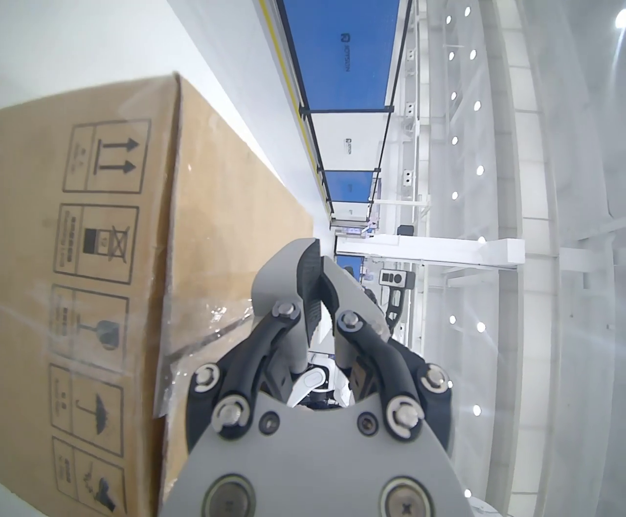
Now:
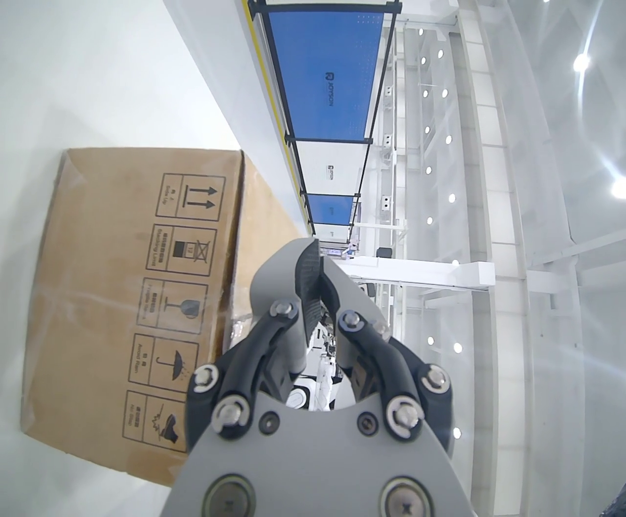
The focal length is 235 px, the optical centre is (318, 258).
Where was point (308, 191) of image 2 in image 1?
[325, 167]
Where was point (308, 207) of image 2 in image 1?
[325, 185]
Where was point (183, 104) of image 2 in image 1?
[151, 52]
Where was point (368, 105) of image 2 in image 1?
[388, 71]
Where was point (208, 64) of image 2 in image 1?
[211, 31]
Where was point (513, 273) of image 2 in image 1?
[545, 251]
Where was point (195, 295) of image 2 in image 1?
[113, 314]
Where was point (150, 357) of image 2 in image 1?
[70, 398]
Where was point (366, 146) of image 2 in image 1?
[386, 115]
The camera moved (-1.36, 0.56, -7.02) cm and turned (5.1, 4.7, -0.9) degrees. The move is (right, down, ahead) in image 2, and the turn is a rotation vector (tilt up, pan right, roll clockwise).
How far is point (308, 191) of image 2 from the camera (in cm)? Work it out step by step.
In image 1: (325, 167)
Lens distortion: small
Without the rotation = (325, 167) rotated by (-5.1, -4.7, 0.9) degrees = (307, 190)
Shift in x = 307 - 308 = -1 px, too small to triangulate
Depth by eye ≈ 439.4 cm
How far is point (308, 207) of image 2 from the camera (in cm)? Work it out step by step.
In image 1: (325, 185)
Lens distortion: small
Without the rotation = (325, 185) rotated by (-5.1, -4.7, 0.9) degrees = (307, 207)
Shift in x = 307 - 308 = -1 px, too small to triangulate
Depth by eye ≈ 512.6 cm
